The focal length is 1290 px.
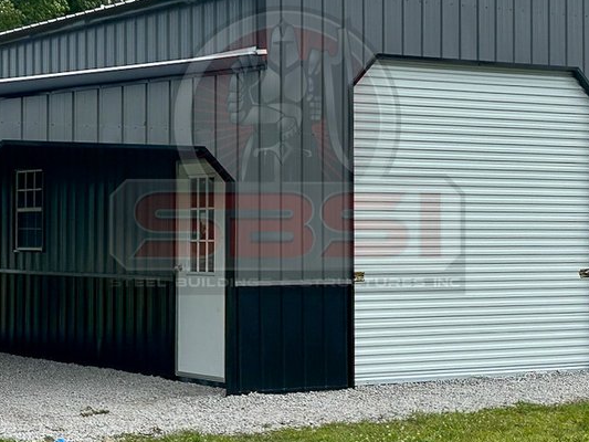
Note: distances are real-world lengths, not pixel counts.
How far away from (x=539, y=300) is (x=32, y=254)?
231 inches

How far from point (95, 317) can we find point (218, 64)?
416 centimetres

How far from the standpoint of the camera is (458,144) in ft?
40.1

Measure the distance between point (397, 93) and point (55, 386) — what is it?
4.20 metres

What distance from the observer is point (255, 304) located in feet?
36.3

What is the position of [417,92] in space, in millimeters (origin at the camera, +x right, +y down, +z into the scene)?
(1143, -1200, 11953)

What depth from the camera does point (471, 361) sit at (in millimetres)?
12268

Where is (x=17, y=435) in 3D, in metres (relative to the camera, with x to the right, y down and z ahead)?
(-1.94, 1.50, 9.10)

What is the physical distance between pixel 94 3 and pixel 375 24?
102 feet

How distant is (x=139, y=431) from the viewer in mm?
9276

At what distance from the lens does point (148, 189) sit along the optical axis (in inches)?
502

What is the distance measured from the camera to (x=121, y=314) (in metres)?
13.3

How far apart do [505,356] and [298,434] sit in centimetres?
388

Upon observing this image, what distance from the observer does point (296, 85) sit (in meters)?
11.2

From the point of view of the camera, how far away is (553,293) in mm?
12773

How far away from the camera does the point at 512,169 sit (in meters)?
12.5

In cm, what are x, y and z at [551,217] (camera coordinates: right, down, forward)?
(255, -4, 1279)

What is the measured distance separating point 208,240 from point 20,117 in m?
2.59
